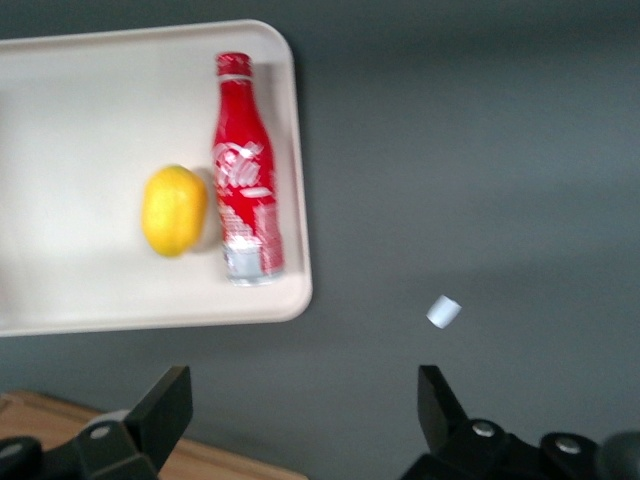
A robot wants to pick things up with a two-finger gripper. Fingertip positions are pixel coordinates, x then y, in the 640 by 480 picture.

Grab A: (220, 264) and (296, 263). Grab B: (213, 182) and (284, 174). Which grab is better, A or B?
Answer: B

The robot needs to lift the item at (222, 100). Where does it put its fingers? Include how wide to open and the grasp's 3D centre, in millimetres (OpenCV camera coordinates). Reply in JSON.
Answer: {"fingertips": [[208, 175], [288, 170]], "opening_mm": 72, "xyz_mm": [-68, -60, 341]}

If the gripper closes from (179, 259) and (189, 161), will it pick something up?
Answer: Yes

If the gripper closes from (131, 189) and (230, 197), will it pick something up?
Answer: No

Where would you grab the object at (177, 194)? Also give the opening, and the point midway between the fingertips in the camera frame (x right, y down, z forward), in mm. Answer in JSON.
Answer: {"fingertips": [[158, 164], [197, 254]], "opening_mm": 87, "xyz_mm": [-132, -27, 347]}

